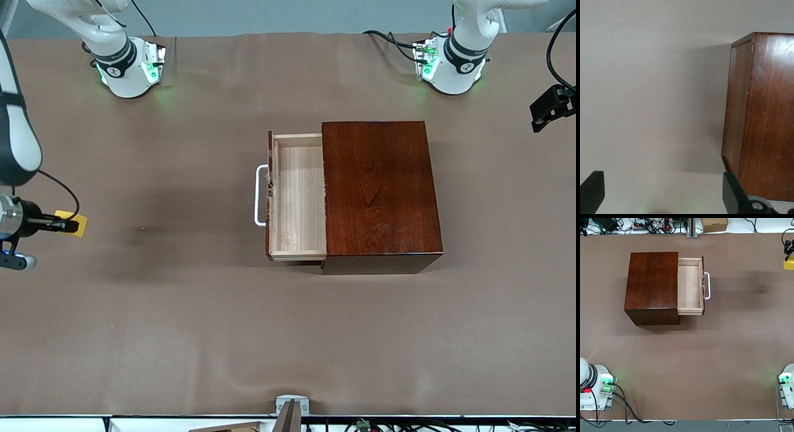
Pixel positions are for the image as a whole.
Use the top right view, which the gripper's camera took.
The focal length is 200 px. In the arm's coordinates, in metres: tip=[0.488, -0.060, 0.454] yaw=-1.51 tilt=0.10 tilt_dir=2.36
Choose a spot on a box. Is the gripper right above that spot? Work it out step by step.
Box: at (789, 115)
Going straight down, the gripper lands at: (684, 103)
Error right in the image ~ 0.212 m
Error up in the image ~ 0.004 m
Image right, in the arm's axes = (cos(yaw), sin(yaw)) = (cos(-1.51), sin(-1.51)) = (0.061, -0.998)
Image up, in the arm's axes = (-sin(yaw), cos(yaw)) = (0.998, 0.061)
Move = error right * image right + error up * image up = 0.212 * (0.061, -0.998) + 0.004 * (0.998, 0.061) = (0.017, -0.211) m
Target = tip + move = (0.488, -0.060) + (0.017, -0.211) = (0.505, -0.271) m
Length of the move = sqrt(0.017**2 + (-0.211)**2) = 0.212 m
Lined up (within 0.02 m)? 0.212 >= 0.02, so no
